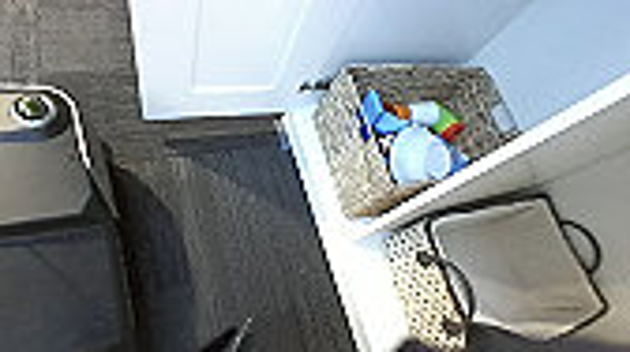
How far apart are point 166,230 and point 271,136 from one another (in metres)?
0.381

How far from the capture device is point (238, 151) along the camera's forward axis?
2.931 ft

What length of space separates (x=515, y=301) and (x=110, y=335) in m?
0.868

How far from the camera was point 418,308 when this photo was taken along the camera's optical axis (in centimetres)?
72.3

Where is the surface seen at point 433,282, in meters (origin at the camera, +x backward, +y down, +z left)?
(-0.675, 0.215, -0.263)

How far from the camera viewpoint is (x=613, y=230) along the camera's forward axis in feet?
2.244

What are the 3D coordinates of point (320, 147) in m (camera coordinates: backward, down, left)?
(-0.882, -0.084, -0.040)

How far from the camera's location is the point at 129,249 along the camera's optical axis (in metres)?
0.718

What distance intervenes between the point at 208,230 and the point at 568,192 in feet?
2.760

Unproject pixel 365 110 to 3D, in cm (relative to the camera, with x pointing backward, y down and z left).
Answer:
(-83.9, -17.6, -15.3)

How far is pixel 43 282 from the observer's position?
45.9 centimetres

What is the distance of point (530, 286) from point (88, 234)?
38.14 inches

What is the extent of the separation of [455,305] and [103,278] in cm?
61.9

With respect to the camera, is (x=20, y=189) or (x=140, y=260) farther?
(x=140, y=260)

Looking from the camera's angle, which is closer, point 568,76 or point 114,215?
point 114,215

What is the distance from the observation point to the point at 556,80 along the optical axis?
75.8cm

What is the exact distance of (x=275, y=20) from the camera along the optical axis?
612 millimetres

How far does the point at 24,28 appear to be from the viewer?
0.826 meters

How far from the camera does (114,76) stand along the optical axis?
85.7 cm

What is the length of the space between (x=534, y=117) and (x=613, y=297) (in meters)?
0.439

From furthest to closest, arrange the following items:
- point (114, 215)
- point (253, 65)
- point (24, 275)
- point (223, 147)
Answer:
1. point (223, 147)
2. point (253, 65)
3. point (114, 215)
4. point (24, 275)

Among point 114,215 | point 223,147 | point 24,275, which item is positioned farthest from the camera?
point 223,147

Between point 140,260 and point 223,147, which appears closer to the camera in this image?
point 140,260
